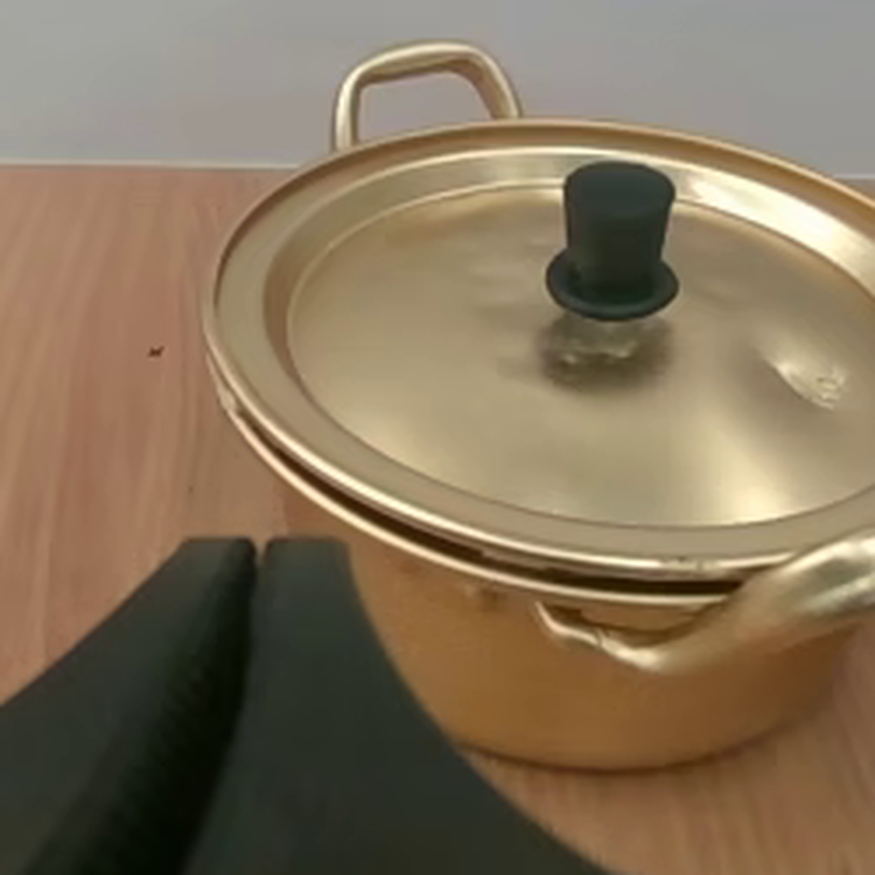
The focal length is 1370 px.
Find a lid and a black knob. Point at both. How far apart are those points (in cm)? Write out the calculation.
Lid: pixel (684, 365), depth ≈ 26.9 cm
Black knob: pixel (607, 278), depth ≈ 28.0 cm
Difference across the image ≈ 2.2 cm
Depth difference = 28.0 − 26.9 = 1.1 cm
Total distance = √(difference across the image² + depth difference²) = √(2.2² + 1.1²) = 2.5 cm
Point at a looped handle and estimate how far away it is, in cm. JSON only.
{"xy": [428, 54], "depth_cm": 36.5}
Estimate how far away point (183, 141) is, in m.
0.491
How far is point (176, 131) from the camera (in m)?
0.489
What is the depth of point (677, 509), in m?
0.240
